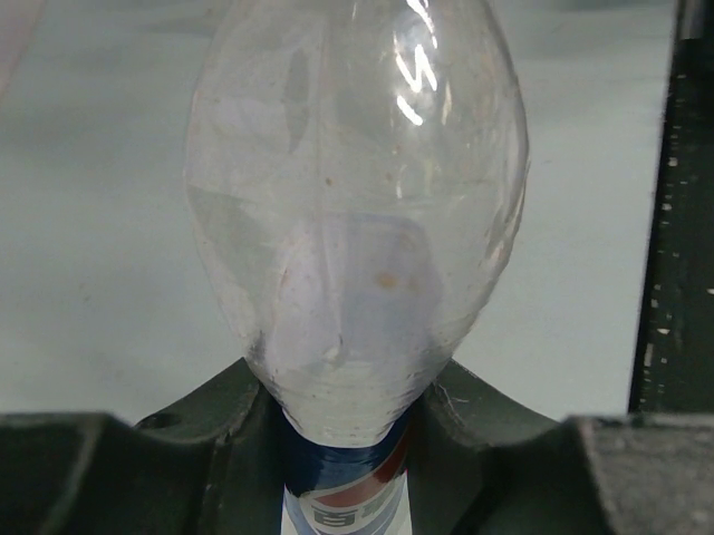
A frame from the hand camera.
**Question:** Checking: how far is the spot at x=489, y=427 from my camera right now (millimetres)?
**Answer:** 67 mm.

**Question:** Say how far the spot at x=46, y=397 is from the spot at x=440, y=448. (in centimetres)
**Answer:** 47.6 cm.

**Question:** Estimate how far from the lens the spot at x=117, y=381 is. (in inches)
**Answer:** 16.3 in.

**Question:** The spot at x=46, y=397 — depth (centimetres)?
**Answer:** 43.2 cm.

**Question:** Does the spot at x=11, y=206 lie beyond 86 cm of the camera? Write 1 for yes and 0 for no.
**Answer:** 0

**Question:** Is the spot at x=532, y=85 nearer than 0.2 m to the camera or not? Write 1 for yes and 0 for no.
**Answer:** 0

